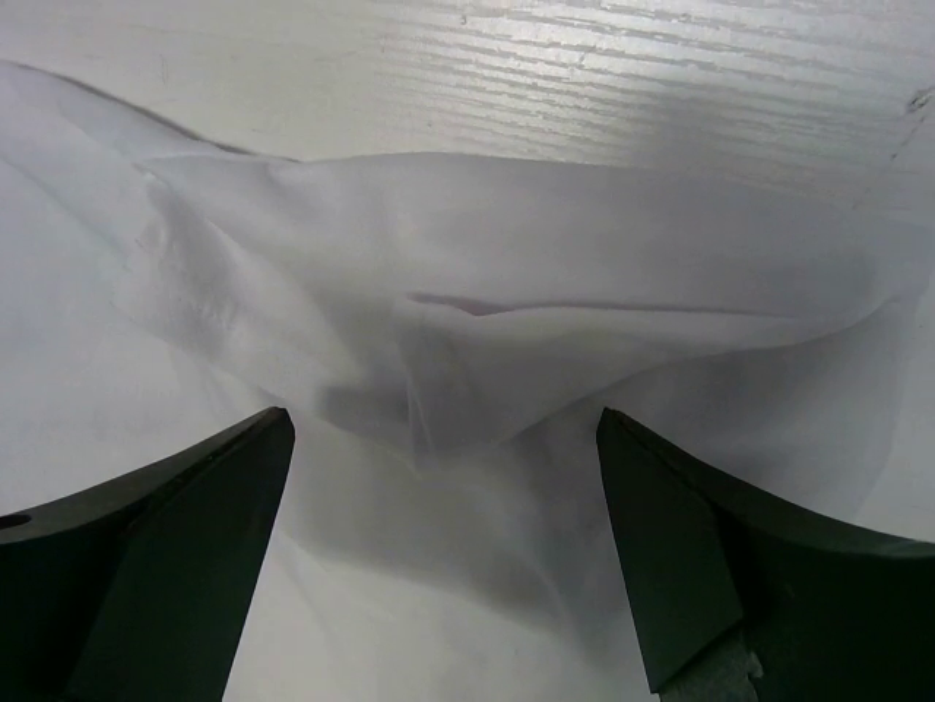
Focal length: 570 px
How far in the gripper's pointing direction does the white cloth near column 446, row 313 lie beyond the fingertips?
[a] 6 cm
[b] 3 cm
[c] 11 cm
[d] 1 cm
b
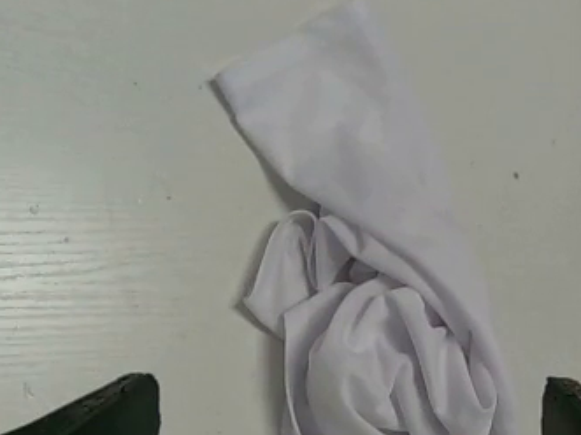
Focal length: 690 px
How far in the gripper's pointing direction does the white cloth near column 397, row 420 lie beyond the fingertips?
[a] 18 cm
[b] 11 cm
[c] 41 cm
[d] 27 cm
b
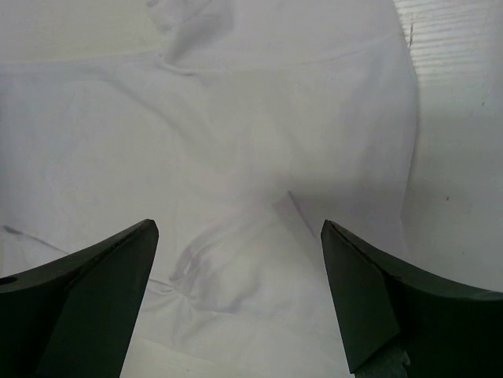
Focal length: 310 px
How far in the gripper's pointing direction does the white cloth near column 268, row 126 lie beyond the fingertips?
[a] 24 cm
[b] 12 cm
b
